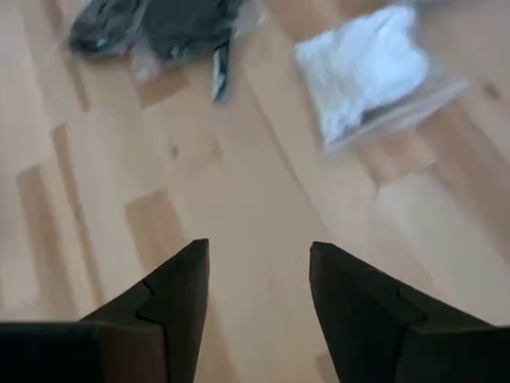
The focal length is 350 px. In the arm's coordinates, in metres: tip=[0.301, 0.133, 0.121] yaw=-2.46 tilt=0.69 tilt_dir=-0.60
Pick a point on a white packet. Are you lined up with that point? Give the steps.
White packet: at (364, 68)
Where the gripper would land if lowered straight down: (288, 277)
Offset right in the picture ≈ 0.060 m
Offset up in the picture ≈ 0.134 m
Picture right, in the arm's axes = (cos(yaw), sin(yaw)) = (cos(-2.46), sin(-2.46)) = (-0.777, -0.630)
Picture up, in the arm's axes = (-sin(yaw), cos(yaw)) = (0.630, -0.777)
Move = offset right × picture right + offset up × picture up = 0.060 × (-0.777, -0.630) + 0.134 × (0.630, -0.777) = (0.038, -0.142) m
Target = tip + move = (0.301, 0.133) + (0.038, -0.142) = (0.339, -0.009) m
Length of the move = √(0.038² + (-0.142)²) = 0.147 m
Lined up (within 0.02 m)? 0.147 ≥ 0.02, so no
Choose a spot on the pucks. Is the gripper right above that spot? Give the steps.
Pucks: at (153, 27)
Where the gripper would land if lowered straight down: (288, 277)
Offset right in the picture ≈ -0.102 m
Offset up in the picture ≈ 0.205 m
Picture right, in the arm's axes = (cos(yaw), sin(yaw)) = (cos(-2.46), sin(-2.46)) = (-0.777, -0.630)
Picture up, in the arm's axes = (-sin(yaw), cos(yaw)) = (0.630, -0.777)
Move = offset right × picture right + offset up × picture up = -0.102 × (-0.777, -0.630) + 0.205 × (0.630, -0.777) = (0.208, -0.095) m
Target = tip + move = (0.301, 0.133) + (0.208, -0.095) = (0.509, 0.038) m
Length of the move = √(0.208² + (-0.095)²) = 0.229 m
Lined up (within 0.02 m)? 0.229 ≥ 0.02, so no
